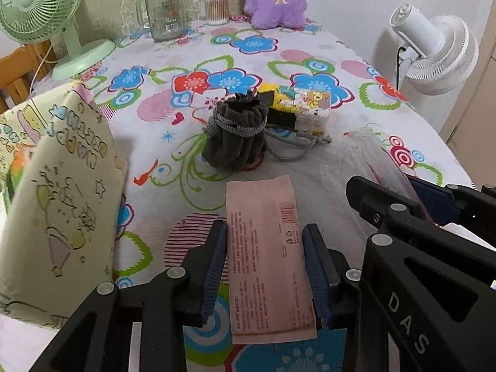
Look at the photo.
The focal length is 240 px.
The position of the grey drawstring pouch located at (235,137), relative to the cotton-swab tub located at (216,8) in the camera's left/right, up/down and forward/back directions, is 8.3 cm right, 33.0 cm down and 27.4 cm back.
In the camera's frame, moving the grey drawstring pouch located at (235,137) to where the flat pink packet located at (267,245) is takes 2.2 cm right, 6.0 cm down and 5.8 cm back.
